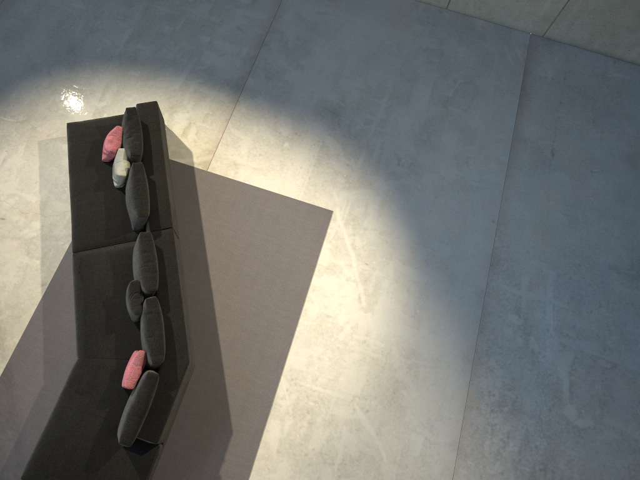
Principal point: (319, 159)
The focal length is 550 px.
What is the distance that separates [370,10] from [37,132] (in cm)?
461

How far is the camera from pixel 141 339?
203 inches

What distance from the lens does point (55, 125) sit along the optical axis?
661 centimetres

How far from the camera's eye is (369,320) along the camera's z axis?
593 centimetres

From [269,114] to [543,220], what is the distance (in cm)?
357

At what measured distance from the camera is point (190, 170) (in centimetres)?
649

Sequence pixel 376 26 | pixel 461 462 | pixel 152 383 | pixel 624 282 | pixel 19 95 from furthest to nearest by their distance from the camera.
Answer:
pixel 376 26 → pixel 19 95 → pixel 624 282 → pixel 461 462 → pixel 152 383

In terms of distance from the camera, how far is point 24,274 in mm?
5865

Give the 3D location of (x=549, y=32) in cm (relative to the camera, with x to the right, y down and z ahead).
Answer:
(318, -176, 761)

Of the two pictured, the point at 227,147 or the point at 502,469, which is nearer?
the point at 502,469

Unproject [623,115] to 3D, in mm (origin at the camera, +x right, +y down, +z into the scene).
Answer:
(4026, -583, 7276)

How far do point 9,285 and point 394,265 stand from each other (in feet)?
13.6

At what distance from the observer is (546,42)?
25.3ft

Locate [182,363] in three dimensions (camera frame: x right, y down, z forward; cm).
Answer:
(-128, 189, 509)

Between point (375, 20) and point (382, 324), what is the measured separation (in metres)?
4.08

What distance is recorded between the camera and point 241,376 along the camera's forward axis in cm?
559

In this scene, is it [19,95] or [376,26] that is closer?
[19,95]

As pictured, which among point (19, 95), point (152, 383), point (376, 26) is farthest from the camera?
point (376, 26)

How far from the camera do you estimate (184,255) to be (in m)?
6.07

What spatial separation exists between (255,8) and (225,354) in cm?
452

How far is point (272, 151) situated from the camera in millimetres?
6685

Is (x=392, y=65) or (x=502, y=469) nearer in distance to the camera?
(x=502, y=469)

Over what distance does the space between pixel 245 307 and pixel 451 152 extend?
3117 millimetres
